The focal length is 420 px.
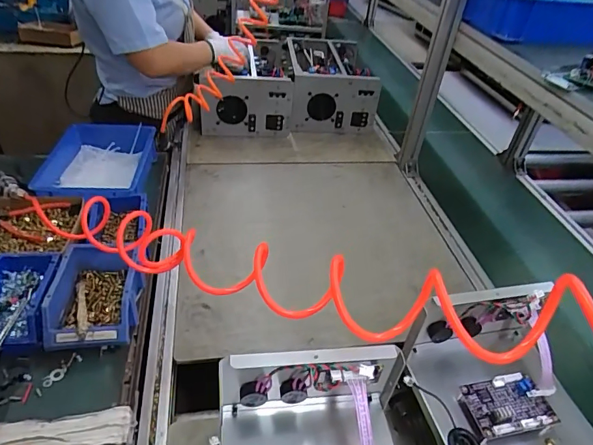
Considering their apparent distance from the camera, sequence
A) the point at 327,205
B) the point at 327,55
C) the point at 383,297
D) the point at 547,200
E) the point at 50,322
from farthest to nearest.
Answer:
the point at 327,55 → the point at 547,200 → the point at 327,205 → the point at 383,297 → the point at 50,322

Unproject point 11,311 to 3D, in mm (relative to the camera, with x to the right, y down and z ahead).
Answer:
(-453, 141, 673)

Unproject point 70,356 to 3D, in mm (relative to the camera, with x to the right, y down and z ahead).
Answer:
(-346, 205, 650)

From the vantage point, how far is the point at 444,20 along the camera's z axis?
0.95 metres

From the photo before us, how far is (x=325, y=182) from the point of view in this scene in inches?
44.31

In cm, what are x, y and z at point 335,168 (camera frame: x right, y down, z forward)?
(10.8, -15.2, 118.4)

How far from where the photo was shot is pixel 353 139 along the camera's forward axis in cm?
132.0

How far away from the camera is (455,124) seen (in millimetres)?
1420

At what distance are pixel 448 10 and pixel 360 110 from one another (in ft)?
1.32

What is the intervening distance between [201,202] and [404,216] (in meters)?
0.48

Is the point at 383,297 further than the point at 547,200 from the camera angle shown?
No

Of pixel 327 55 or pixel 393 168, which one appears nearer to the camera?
pixel 393 168

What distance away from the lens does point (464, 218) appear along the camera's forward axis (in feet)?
3.85

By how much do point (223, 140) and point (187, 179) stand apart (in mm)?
232

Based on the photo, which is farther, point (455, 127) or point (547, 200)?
point (455, 127)

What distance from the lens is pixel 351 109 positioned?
4.204 ft

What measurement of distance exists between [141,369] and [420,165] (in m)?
0.87

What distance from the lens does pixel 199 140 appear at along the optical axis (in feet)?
4.00

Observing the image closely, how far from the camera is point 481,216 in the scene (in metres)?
1.15

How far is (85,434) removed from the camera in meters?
0.57

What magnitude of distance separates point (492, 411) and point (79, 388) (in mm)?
559

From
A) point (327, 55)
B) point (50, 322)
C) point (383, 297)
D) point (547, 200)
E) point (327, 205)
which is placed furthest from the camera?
point (327, 55)

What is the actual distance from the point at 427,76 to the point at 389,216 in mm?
366
